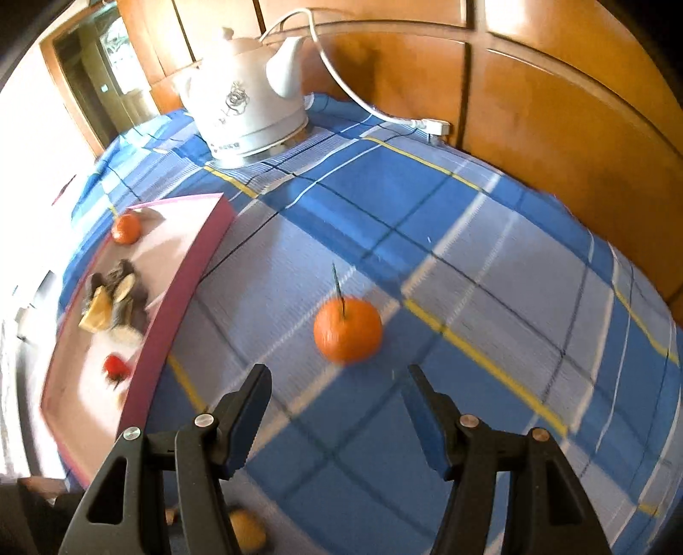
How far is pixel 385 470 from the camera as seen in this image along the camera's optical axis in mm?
129

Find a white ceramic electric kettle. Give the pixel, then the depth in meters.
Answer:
(245, 102), 0.223 meters

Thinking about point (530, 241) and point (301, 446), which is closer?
point (301, 446)

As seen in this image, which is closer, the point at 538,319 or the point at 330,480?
the point at 330,480

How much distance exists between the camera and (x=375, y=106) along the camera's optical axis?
0.32 metres

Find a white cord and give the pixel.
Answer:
(363,102)

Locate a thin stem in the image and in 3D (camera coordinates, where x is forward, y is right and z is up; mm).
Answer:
[339,288], at (185, 2, 7)

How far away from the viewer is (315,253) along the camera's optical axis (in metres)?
0.20

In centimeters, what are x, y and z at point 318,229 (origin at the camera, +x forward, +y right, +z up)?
(21.7, -1.5, 5.8)

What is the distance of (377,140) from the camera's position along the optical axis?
280mm

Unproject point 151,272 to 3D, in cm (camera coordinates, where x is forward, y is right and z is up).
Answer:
(22.4, -19.2, 2.7)

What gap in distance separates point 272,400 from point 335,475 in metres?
0.06

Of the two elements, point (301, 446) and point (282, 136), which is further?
point (282, 136)

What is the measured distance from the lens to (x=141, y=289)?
7.72 inches

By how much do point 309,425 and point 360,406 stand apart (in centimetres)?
3.3

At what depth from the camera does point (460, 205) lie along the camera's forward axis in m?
0.21

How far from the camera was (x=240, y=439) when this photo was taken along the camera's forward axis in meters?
0.07

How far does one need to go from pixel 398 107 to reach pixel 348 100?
97 mm

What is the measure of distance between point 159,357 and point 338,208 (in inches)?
7.71

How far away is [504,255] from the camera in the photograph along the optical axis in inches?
7.30
